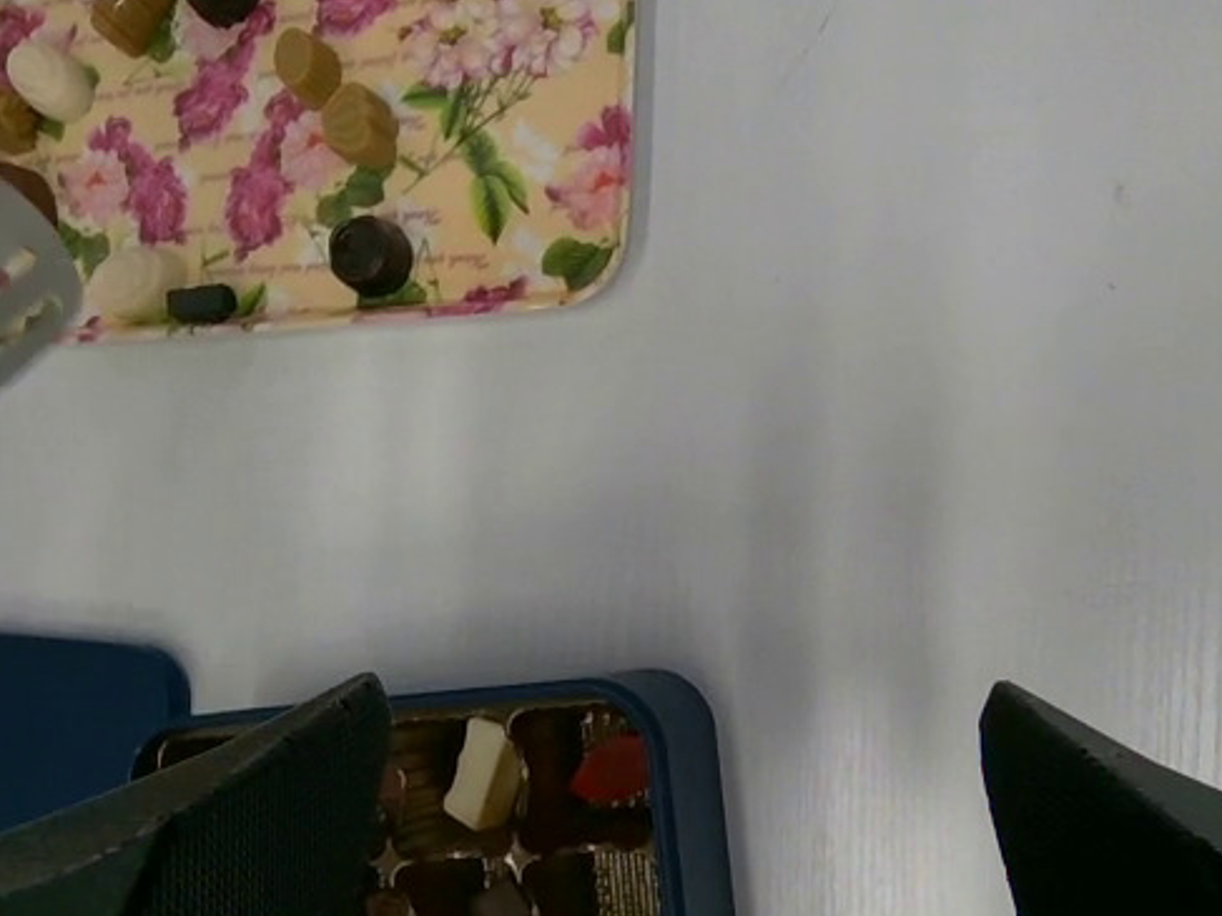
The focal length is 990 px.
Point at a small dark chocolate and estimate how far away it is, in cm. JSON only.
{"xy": [196, 304], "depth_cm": 37.0}
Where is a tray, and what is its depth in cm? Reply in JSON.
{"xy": [196, 159], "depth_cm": 38.1}
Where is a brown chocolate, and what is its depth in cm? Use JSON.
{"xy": [307, 66], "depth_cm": 34.9}
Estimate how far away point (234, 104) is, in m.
0.376
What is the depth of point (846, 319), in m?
0.314
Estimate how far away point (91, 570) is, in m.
0.395
